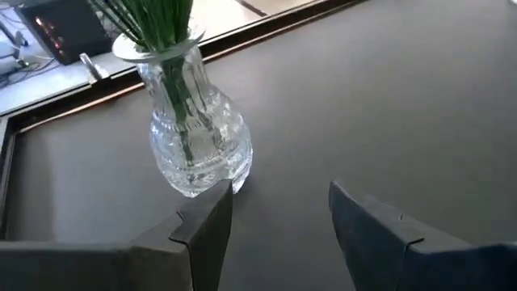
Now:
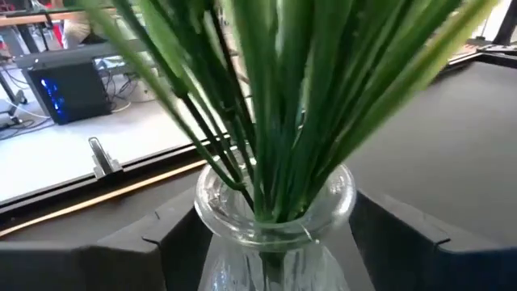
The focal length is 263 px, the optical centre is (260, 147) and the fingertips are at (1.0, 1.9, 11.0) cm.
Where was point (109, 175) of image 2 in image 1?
[99, 81]
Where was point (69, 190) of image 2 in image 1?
[70, 94]
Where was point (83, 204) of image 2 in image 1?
[84, 106]
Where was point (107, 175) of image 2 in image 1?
[98, 81]
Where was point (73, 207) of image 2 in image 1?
[77, 108]
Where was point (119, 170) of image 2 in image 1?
[106, 77]
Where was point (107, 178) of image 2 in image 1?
[98, 83]
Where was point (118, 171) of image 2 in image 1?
[106, 78]
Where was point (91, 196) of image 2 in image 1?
[89, 100]
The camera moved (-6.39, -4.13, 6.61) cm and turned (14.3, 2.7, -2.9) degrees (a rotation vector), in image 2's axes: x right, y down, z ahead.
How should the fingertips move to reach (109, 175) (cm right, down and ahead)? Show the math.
Same point in image 1: (99, 81)
Lens distortion: small
Corrected for the turn = (99, 81) rotated by (-14.3, -2.7, 2.9) degrees = (89, 139)
Parallax in y = 139 - 175 = -36 px
Pixels from centre = 139 - 147 = -8 px
Depth = (focal length * move down - pixels from centre * move ahead) / parallax = (263 * (-4.13) - (-8) * 6.61) / (-36) = (-1086.19 - (-52.88)) / (-36) = -1033.31 / (-36) = 28.7 cm
Right of the camera ~ -16.7 cm
Down from the camera ~ 3.0 cm
Offset = (right, down, depth) - fingertips = (-16.7, 3.0, 28.7) - (1.0, 1.9, 11.0) = (-17.7, 1.1, 17.7) cm
Between the fingers? no
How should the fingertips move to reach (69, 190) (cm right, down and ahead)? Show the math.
Same point in image 1: (70, 94)
Lens distortion: small
Corrected for the turn = (70, 94) rotated by (-14.3, -2.7, 2.9) degrees = (57, 150)
Parallax in y = 150 - 190 = -40 px
Pixels from centre = 150 - 147 = 3 px
Depth = (focal length * move down - pixels from centre * move ahead) / parallax = (263 * (-4.13) - 3 * 6.61) / (-40) = (-1086.19 - 19.83) / (-40) = -1106.02 / (-40) = 27.7 cm
Right of the camera ~ -20.4 cm
Down from the camera ~ 4.6 cm
Offset = (right, down, depth) - fingertips = (-20.4, 4.6, 27.7) - (1.0, 1.9, 11.0) = (-21.4, 2.7, 16.7) cm
Between the fingers? no
